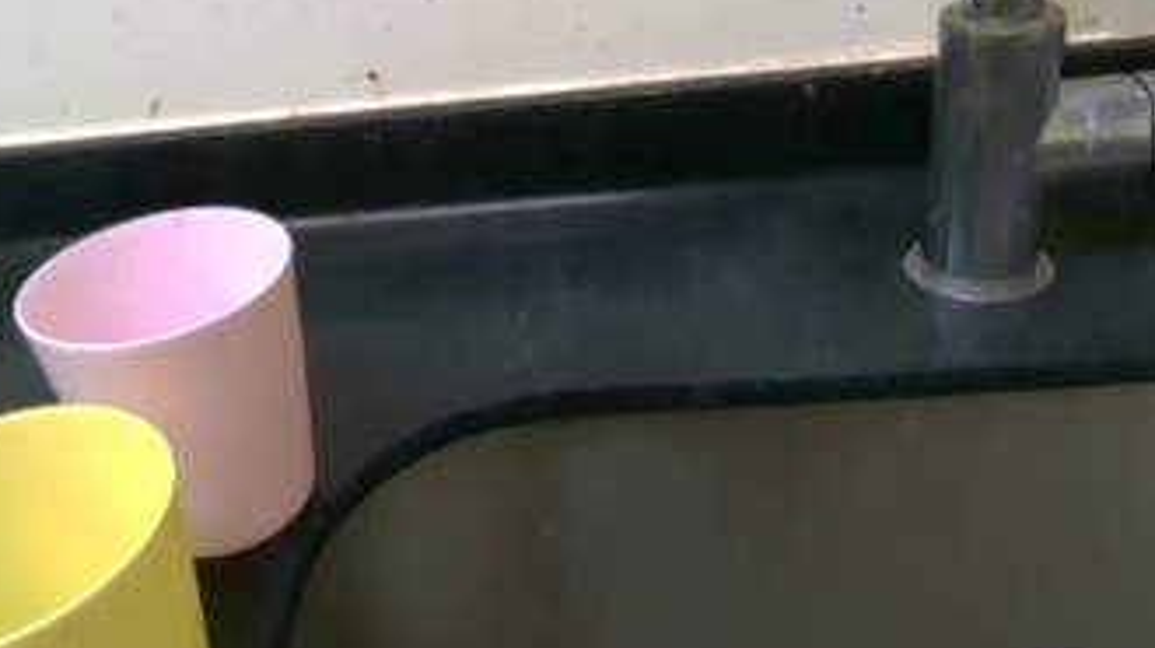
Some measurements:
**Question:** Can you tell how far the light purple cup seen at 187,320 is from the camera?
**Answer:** 350 mm

